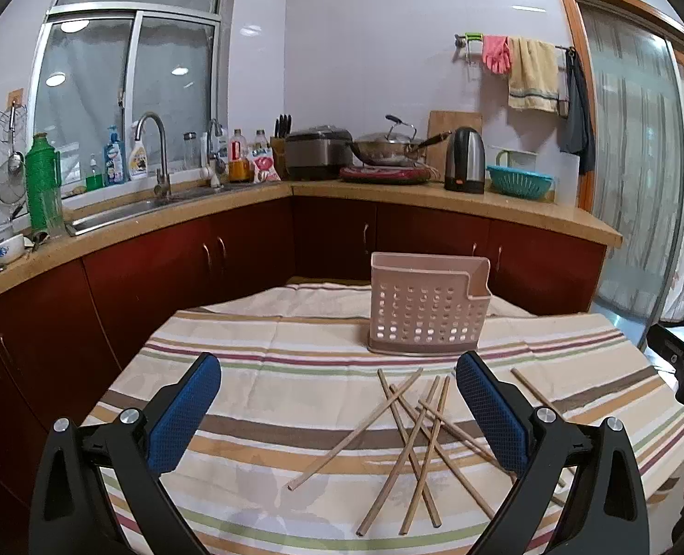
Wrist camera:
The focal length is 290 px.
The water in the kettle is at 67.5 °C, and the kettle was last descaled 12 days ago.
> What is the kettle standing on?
The kettle is standing on the kitchen counter.
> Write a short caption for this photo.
Two robot gripper fingers reach over a table with scattered chopsticks and a plastic holder in a kitchen.
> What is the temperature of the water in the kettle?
The water in the kettle is at 67.5 °C.
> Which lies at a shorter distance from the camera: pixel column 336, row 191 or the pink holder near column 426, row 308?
the pink holder near column 426, row 308
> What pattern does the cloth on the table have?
The cloth has stripes in several colours on a pale background.
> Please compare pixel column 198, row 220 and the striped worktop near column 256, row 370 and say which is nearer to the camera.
the striped worktop near column 256, row 370
